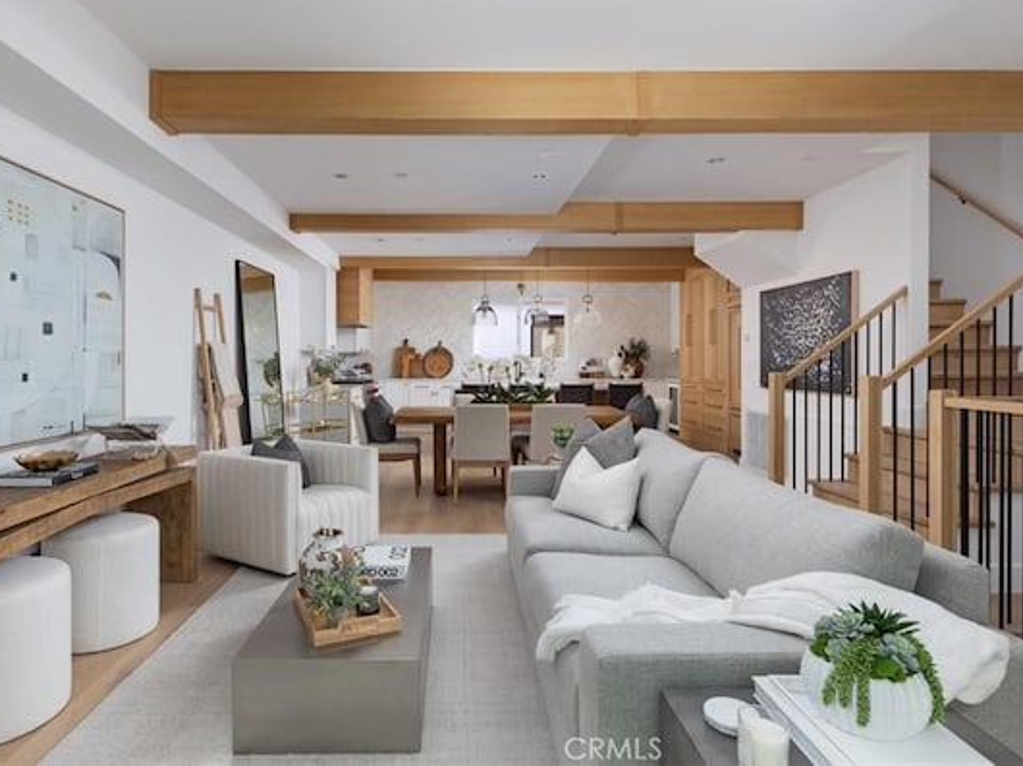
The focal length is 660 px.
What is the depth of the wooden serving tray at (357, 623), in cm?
214.8
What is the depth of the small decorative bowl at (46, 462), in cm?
258.0
